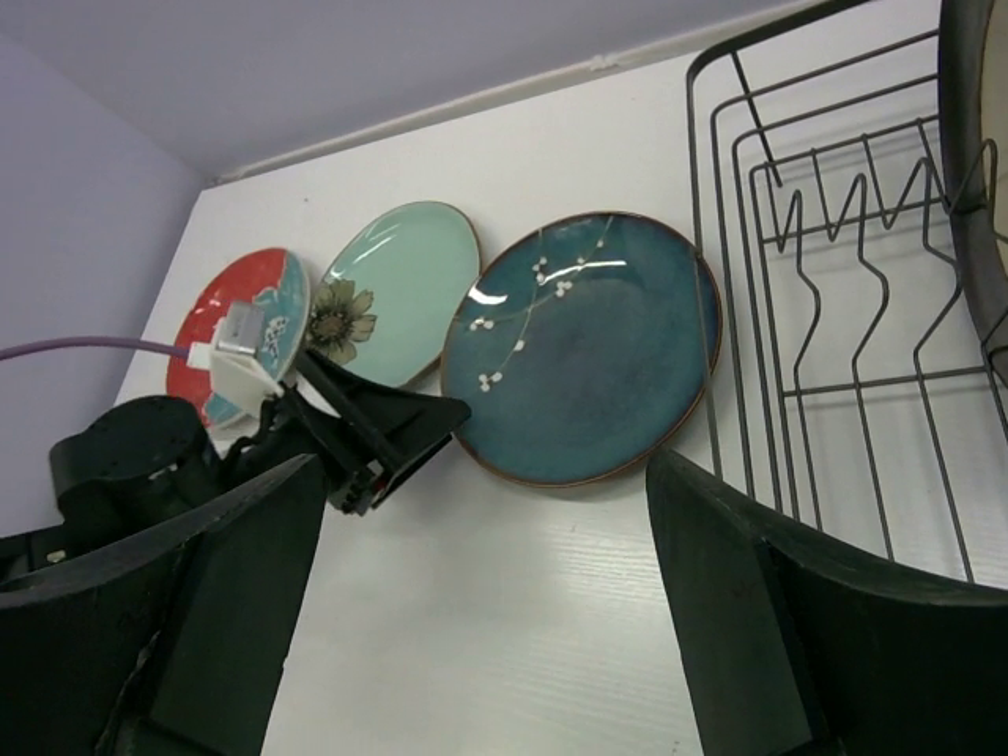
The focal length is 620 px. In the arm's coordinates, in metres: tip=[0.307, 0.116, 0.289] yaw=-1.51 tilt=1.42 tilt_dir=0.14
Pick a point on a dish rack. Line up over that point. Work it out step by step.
Dish rack: pixel (856, 400)
Where the gripper would land: (728, 617)
Gap right in the image ≈ 0.095 m
Gap up in the image ≈ 0.108 m
Image right, in the arm's axes = (cos(yaw), sin(yaw)) = (cos(-1.51), sin(-1.51)) = (0.061, -0.998)
Image up, in the arm's axes = (-sin(yaw), cos(yaw)) = (0.998, 0.061)
Move = gap right × image right + gap up × image up = 0.095 × (0.061, -0.998) + 0.108 × (0.998, 0.061) = (0.114, -0.088) m
Target = tip + move = (0.307, 0.116) + (0.114, -0.088) = (0.421, 0.028) m
Distance to move = √(0.114² + (-0.088)²) = 0.144 m
Lined up already (within 0.02 m)? 0.144 ≥ 0.02, so no
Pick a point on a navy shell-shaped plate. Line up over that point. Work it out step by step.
Navy shell-shaped plate: pixel (583, 337)
Where the gripper would land: (728, 617)
Gap right in the image ≈ -0.065 m
Gap up in the image ≈ 0.200 m
Image right, in the arm's axes = (cos(yaw), sin(yaw)) = (cos(-1.51), sin(-1.51)) = (0.061, -0.998)
Image up, in the arm's axes = (-sin(yaw), cos(yaw)) = (0.998, 0.061)
Move = gap right × image right + gap up × image up = -0.065 × (0.061, -0.998) + 0.200 × (0.998, 0.061) = (0.196, 0.077) m
Target = tip + move = (0.307, 0.116) + (0.196, 0.077) = (0.503, 0.193) m
Distance to move = √(0.196² + 0.077²) = 0.211 m
Lined up already (within 0.02 m)? 0.211 ≥ 0.02, so no
